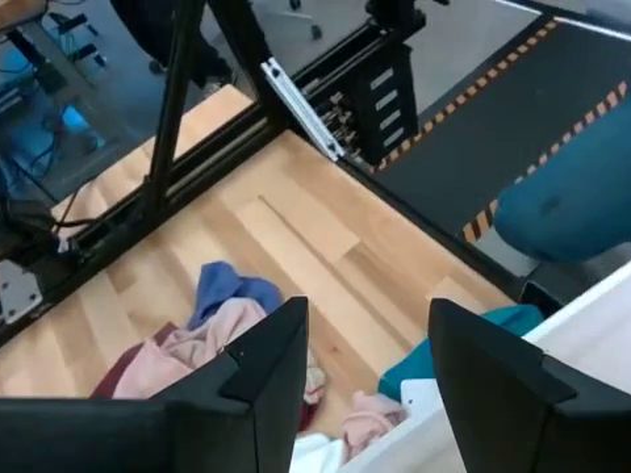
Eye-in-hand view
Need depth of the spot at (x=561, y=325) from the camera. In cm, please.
About 12.9 cm
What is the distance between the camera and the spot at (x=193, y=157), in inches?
About 23.9 in
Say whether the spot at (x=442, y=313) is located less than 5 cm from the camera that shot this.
No
